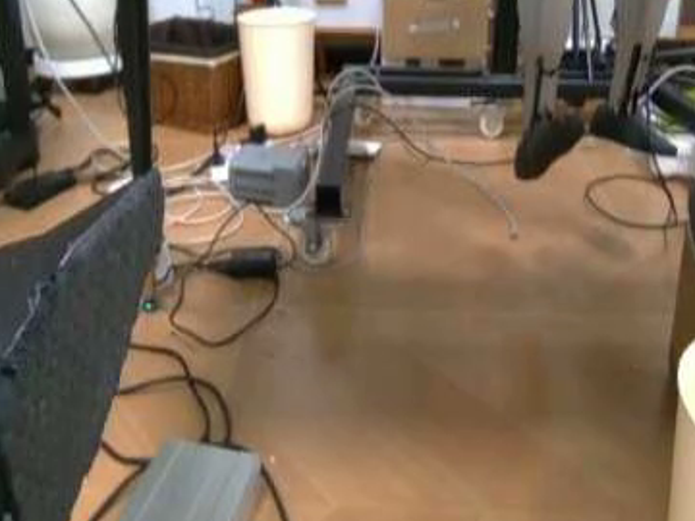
Figure out whether the point at (599, 352) or the point at (643, 249) is nearer the camera. Answer in a sentence. The closer one is the point at (599, 352).
Could you work out the distance between the point at (653, 174) and the point at (516, 518)? Answer in m. Tell me briefly. Roughly 1.15m in a straight line.
Tell me the distance from the viewpoint to the point at (653, 174). Answer in m. Answer in a sentence. I'd estimate 1.68m.
